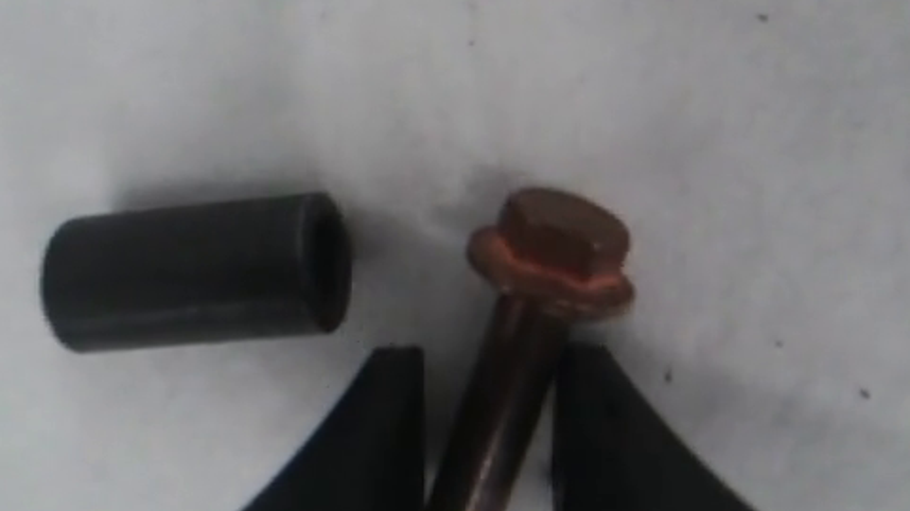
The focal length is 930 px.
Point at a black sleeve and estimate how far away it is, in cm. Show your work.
Position in the image: (195, 271)
Opposite edges: (40, 287), (351, 260)
Size in the image = sqrt((351 - 40)**2 + (287 - 260)**2) = 312 px
Real size ~ 3.6 cm
Depth = focal length * real size / size in the image = 930 * 3.6 / 312 = 10.7 cm
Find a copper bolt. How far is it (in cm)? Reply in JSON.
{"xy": [511, 358], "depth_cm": 10.5}
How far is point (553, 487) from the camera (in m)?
0.116
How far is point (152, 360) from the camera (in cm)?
12.4
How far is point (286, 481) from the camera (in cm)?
8.4
